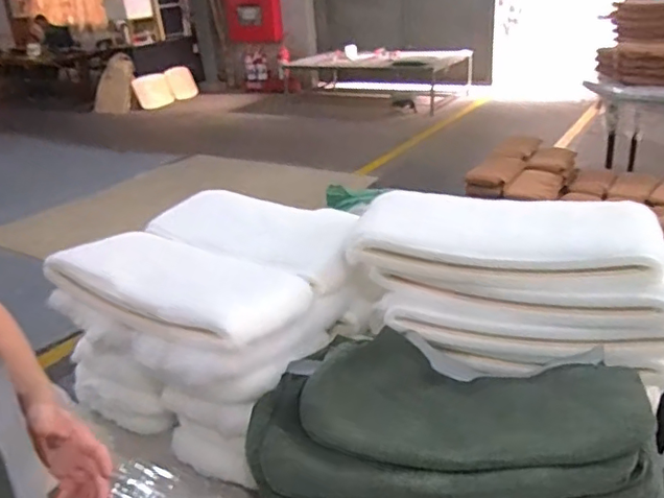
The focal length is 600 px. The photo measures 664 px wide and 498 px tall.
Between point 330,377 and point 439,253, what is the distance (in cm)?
25.8

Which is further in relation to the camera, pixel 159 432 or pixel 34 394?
pixel 159 432

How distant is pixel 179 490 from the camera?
37.77 inches

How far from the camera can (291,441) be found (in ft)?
2.542

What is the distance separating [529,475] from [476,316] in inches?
12.06

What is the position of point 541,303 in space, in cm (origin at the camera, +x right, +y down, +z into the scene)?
(30.9, 8.0, 87.4)

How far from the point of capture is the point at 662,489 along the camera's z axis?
2.292ft

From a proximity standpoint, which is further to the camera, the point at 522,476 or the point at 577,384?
the point at 577,384

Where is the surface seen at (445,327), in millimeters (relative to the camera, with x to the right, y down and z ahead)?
(180, 124, 941)

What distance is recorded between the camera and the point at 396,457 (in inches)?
28.52

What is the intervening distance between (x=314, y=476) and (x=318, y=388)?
12.6 cm

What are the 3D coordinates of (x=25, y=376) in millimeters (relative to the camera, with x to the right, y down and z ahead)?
(-416, 173, 819)

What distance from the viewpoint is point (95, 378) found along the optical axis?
3.533ft

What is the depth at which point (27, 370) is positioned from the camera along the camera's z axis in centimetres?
82.0

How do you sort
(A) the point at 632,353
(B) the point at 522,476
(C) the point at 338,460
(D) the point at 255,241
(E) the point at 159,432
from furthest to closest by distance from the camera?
(D) the point at 255,241, (E) the point at 159,432, (A) the point at 632,353, (C) the point at 338,460, (B) the point at 522,476

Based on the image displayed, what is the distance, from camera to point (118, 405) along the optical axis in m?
1.067

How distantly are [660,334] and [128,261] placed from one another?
834 millimetres

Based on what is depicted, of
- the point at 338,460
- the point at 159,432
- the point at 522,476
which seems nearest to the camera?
the point at 522,476

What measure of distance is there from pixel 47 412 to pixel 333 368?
0.376m

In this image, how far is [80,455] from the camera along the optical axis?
76.0cm

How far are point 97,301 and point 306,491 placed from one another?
494mm

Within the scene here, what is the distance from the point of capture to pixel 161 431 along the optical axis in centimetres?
108.1

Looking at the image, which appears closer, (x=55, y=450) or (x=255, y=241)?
(x=55, y=450)
